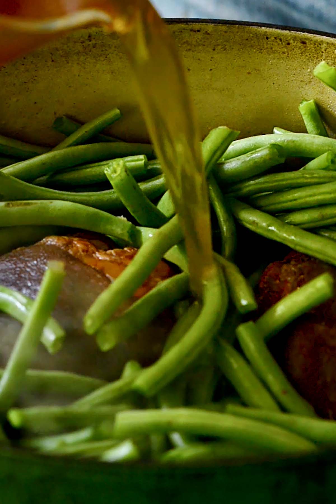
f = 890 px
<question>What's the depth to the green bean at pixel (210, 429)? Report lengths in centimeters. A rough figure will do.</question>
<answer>about 33 cm</answer>
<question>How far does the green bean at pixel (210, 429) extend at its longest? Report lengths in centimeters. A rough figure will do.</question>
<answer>about 7 cm</answer>
